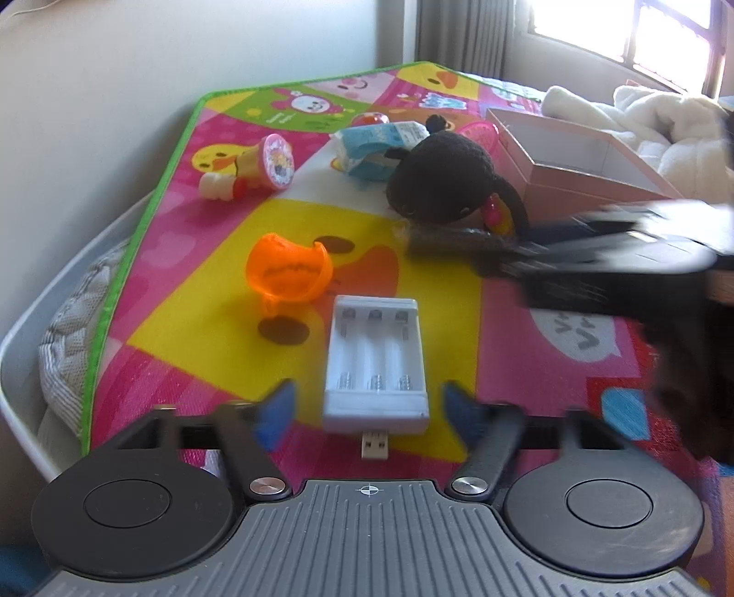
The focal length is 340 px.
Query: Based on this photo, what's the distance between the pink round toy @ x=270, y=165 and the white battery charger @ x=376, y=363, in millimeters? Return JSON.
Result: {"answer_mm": 220}
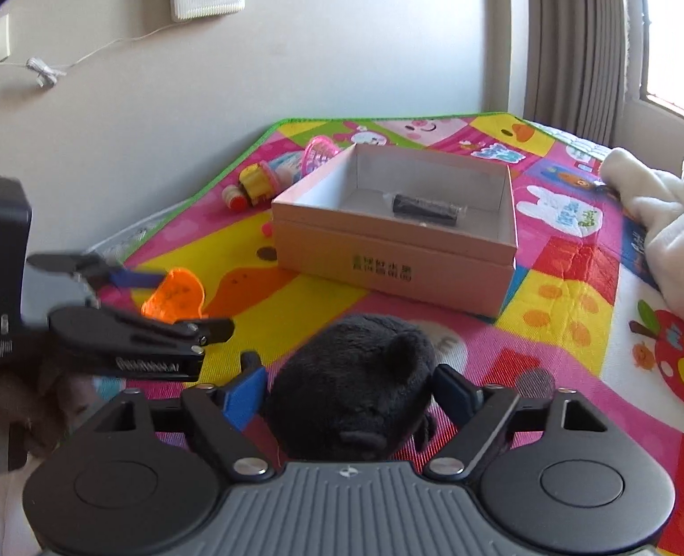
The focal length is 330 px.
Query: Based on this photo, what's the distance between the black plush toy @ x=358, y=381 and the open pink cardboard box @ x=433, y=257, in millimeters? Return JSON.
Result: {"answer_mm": 140}
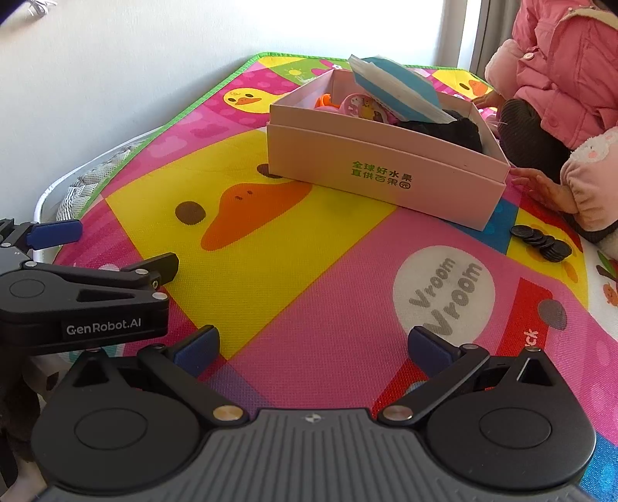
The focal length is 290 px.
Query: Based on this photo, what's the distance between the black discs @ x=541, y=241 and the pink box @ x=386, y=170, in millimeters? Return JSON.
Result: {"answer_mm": 158}
